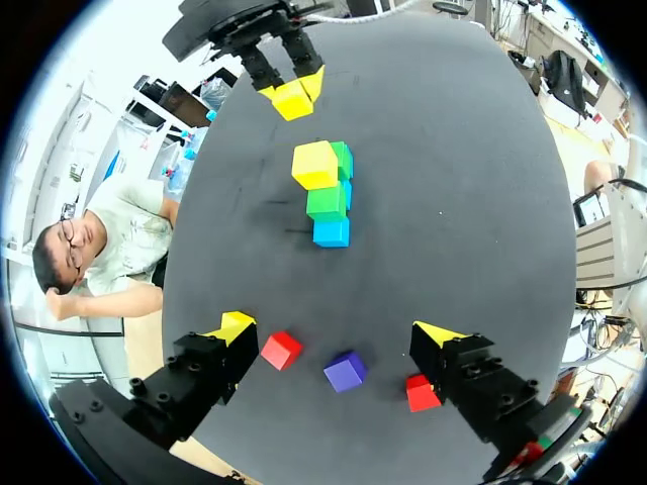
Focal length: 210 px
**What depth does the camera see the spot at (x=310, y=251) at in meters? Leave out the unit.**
0.242

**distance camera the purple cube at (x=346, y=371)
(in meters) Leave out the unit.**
0.177

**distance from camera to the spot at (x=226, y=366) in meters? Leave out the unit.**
0.069

